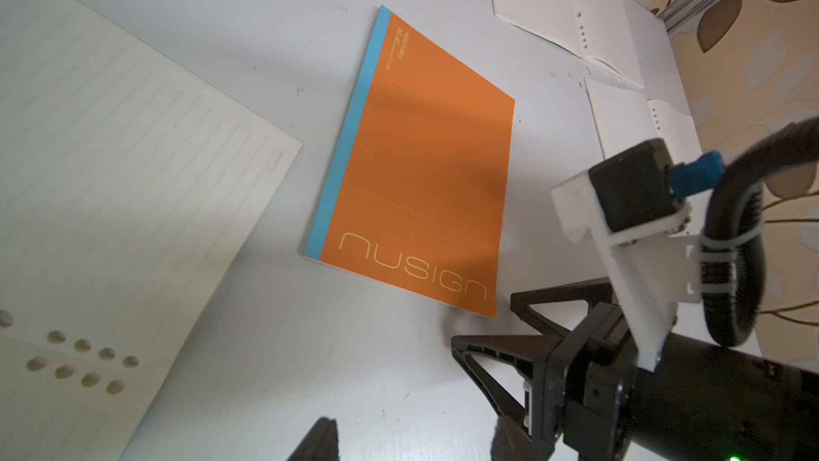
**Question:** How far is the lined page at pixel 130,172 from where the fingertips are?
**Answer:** The separation between the fingertips and the lined page at pixel 130,172 measures 0.187 metres.

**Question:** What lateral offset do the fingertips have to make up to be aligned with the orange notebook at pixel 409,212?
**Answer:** The left/right displacement of the orange notebook at pixel 409,212 relative to the tool tip is 0.005 metres to the left.

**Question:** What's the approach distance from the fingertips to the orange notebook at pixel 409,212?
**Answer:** In the pointing direction, the distance still to close between the jaws and the orange notebook at pixel 409,212 is 0.160 metres.

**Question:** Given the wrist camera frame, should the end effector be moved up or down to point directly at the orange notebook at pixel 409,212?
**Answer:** Going by the hand-eye camera, the hand must shift toward the orange notebook at pixel 409,212 up.

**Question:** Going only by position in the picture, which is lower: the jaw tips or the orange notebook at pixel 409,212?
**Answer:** The jaw tips are lower in the picture.

